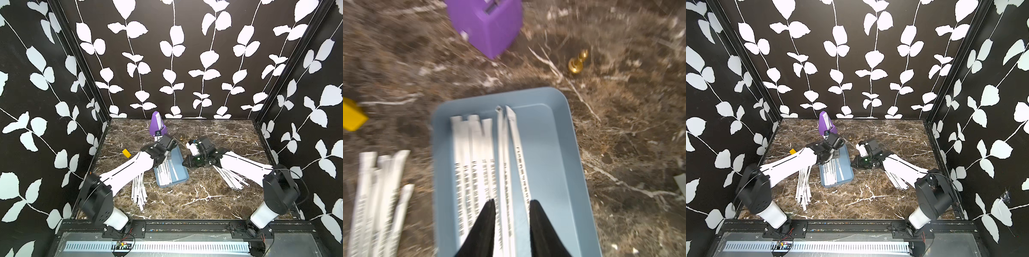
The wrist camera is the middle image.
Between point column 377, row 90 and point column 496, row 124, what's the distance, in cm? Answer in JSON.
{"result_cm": 20.9}

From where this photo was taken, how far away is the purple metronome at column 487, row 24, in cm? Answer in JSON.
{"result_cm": 19.2}

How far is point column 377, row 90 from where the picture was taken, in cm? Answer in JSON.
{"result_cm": 23.2}

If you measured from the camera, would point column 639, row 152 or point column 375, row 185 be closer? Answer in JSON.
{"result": "point column 375, row 185"}

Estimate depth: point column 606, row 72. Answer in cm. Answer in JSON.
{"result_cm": 25.7}

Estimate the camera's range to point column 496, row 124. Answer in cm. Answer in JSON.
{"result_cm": 22.9}

